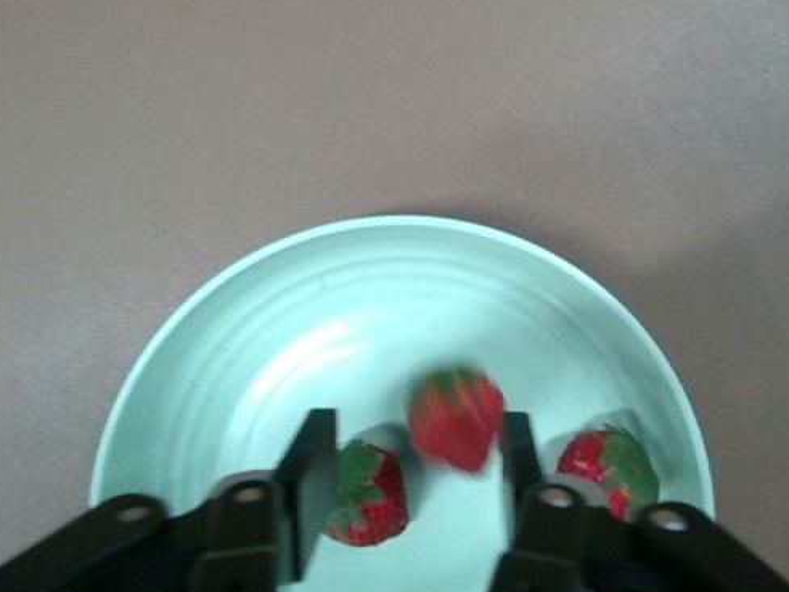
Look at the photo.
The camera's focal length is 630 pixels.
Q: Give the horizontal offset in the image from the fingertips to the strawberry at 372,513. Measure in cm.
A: 1.6 cm left
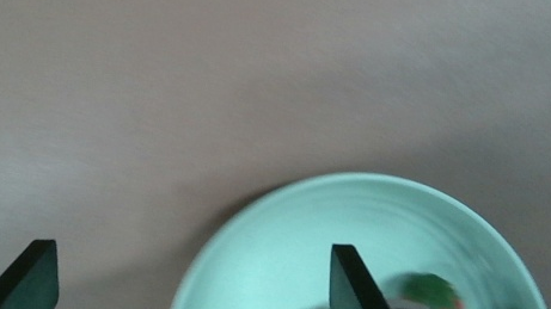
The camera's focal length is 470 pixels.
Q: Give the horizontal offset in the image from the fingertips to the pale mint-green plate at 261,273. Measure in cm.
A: 3.1 cm right
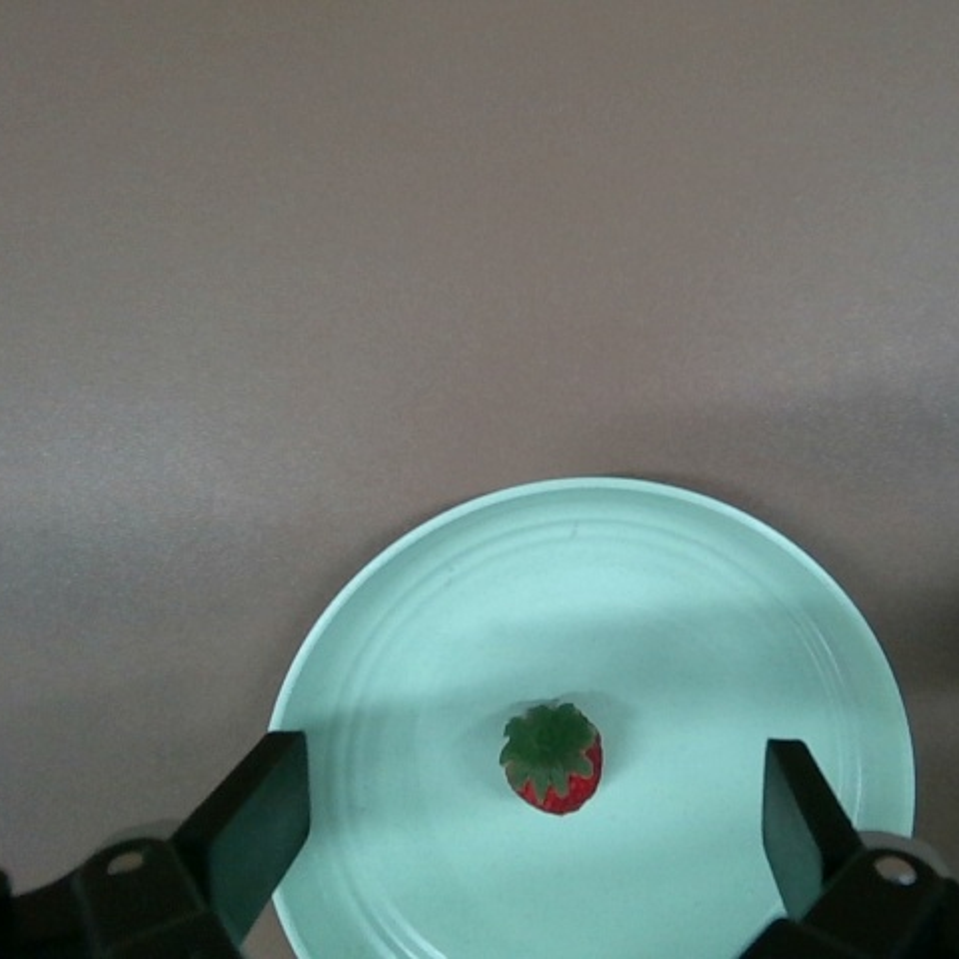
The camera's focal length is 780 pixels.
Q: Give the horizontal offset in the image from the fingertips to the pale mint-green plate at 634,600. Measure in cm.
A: 2.6 cm right
